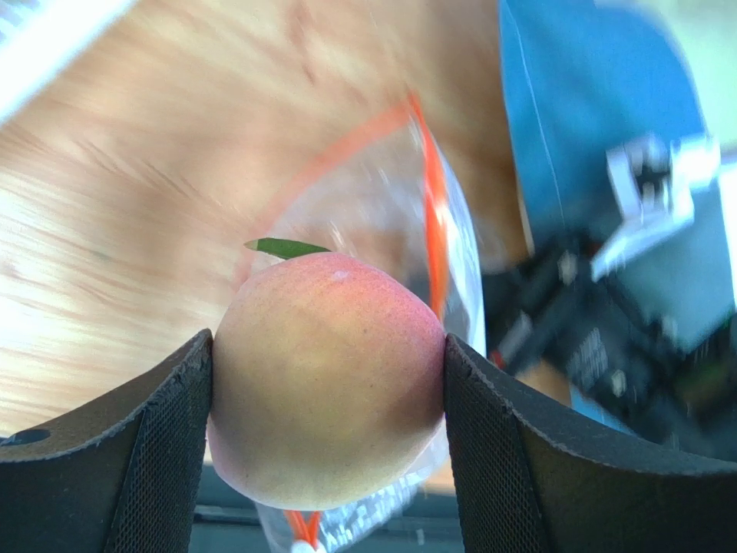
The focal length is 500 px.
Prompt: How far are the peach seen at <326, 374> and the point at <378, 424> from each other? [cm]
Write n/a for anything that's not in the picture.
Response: ~1.8 cm

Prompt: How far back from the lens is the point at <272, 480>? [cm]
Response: ~12.4 cm

